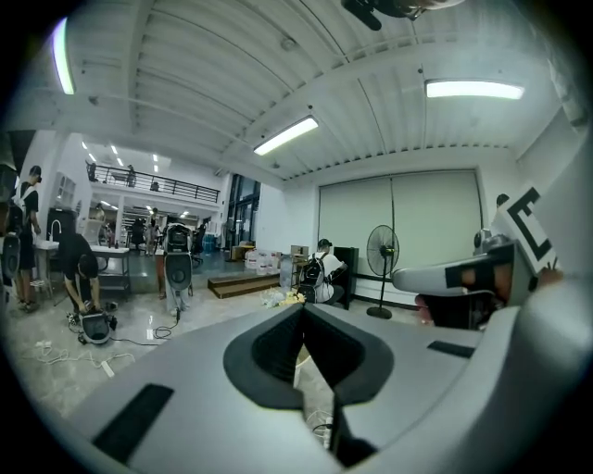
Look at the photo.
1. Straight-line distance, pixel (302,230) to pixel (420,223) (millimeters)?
roughly 2567 mm
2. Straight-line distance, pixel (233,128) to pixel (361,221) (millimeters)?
roughly 2950 mm
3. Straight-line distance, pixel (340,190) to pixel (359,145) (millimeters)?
roughly 1141 mm
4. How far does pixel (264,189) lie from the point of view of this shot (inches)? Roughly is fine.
Close to 181 in.
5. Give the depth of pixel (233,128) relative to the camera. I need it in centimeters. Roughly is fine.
180 cm from the camera.
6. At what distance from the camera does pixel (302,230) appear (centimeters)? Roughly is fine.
Pixel (302,230) sits about 352 cm away.
